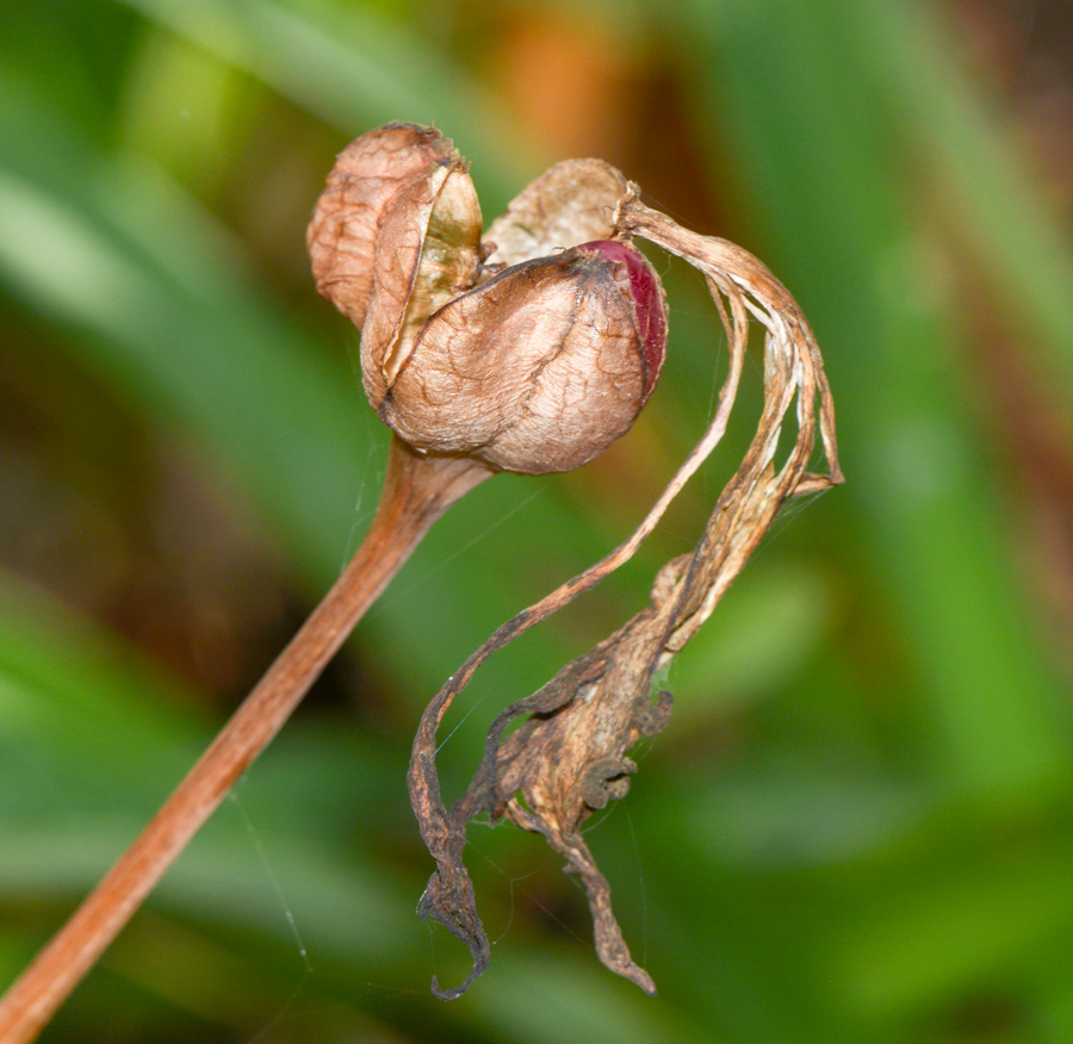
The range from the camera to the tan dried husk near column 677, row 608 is 8.5 centimeters.
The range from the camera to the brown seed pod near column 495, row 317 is 8.0 centimeters.
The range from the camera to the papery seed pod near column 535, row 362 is 7.9 centimeters.
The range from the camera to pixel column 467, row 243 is 8.2 centimeters.
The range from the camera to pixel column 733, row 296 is 8.3 centimeters.
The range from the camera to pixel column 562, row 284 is 7.8 centimeters.
